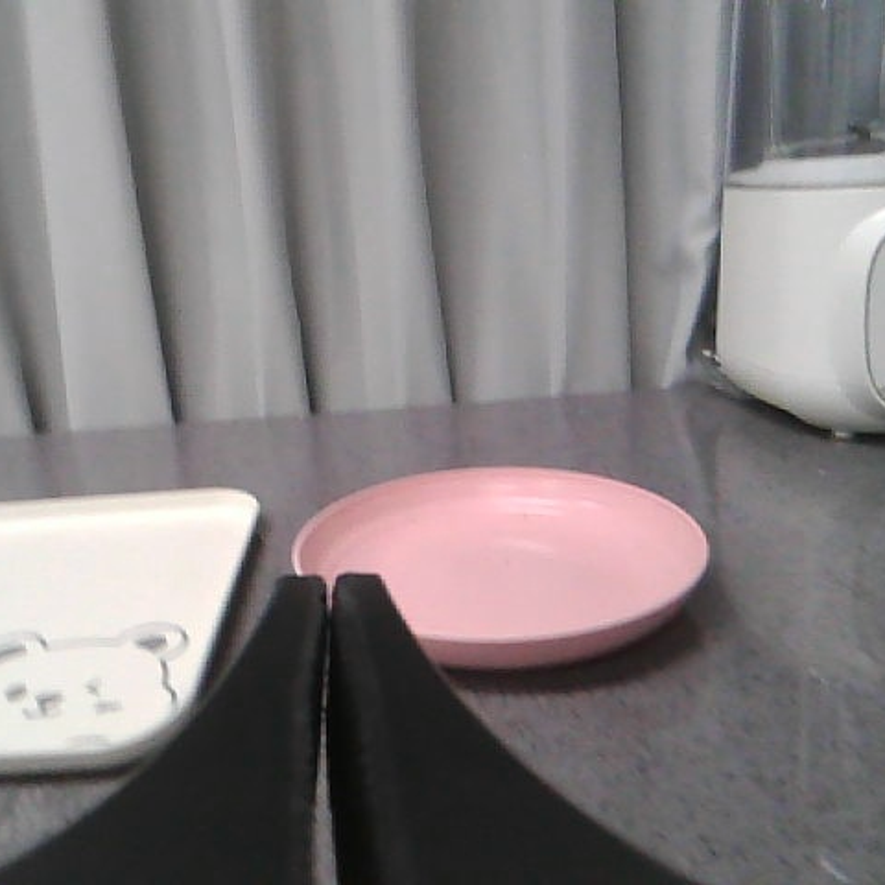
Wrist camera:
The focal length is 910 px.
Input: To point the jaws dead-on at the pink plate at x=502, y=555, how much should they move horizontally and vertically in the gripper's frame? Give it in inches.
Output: right by 3.7 in, down by 6.9 in
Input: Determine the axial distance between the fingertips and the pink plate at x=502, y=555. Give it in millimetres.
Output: roughly 324 mm
